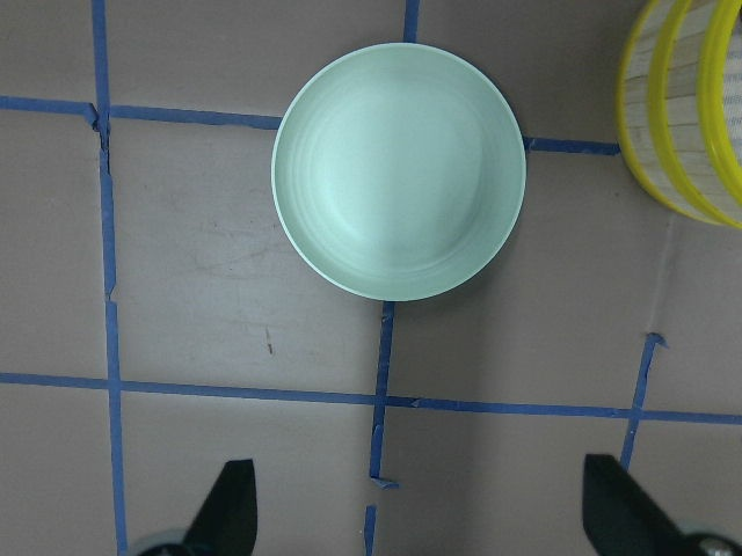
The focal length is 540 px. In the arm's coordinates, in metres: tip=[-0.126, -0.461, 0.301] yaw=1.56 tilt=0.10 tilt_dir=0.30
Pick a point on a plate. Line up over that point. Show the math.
Plate: at (398, 174)
Where the gripper would land: (380, 275)
Gap right in the image ≈ 0.017 m
Gap up in the image ≈ 0.083 m
Image right, in the arm's axes = (cos(yaw), sin(yaw)) = (cos(1.56), sin(1.56)) = (0.011, 1.000)
Image up, in the arm's axes = (-sin(yaw), cos(yaw)) = (-1.000, 0.011)
Move = gap right × image right + gap up × image up = 0.017 × (0.011, 1.000) + 0.083 × (-1.000, 0.011) = (-0.083, 0.018) m
Goal = tip + move = (-0.126, -0.461) + (-0.083, 0.018) = (-0.209, -0.443) m
Distance to move = √((-0.083)² + 0.018²) = 0.085 m
Lined up already (within 0.02 m)? 0.085 ≥ 0.02, so no
